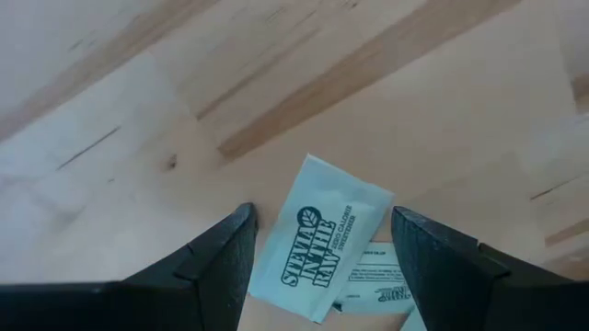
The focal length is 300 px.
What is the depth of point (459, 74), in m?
0.093
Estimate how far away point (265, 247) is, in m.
0.114
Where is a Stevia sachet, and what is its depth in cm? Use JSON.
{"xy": [320, 236], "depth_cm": 11.2}
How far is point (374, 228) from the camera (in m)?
0.111
